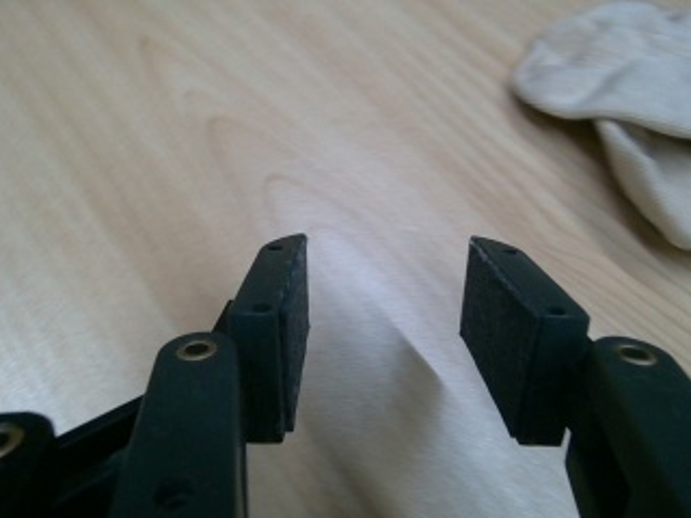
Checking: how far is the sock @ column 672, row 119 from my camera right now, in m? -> approx. 0.149 m
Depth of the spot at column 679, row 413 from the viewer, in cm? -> approx. 5.6 cm
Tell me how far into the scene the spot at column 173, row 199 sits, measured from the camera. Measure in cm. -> approx. 13.2 cm
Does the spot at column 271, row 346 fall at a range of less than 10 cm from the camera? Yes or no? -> yes
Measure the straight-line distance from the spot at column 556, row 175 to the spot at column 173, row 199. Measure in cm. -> approx. 12.4 cm
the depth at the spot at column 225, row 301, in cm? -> approx. 12.0 cm
